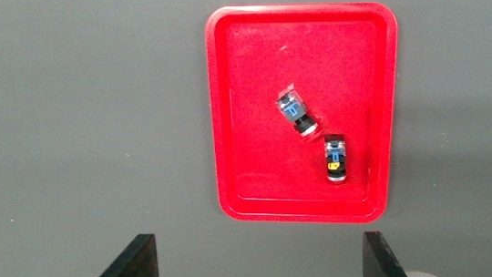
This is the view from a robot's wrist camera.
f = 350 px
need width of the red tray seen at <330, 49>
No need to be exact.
Something like 26 cm.
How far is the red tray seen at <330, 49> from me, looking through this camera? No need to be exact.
It's 52 cm away.
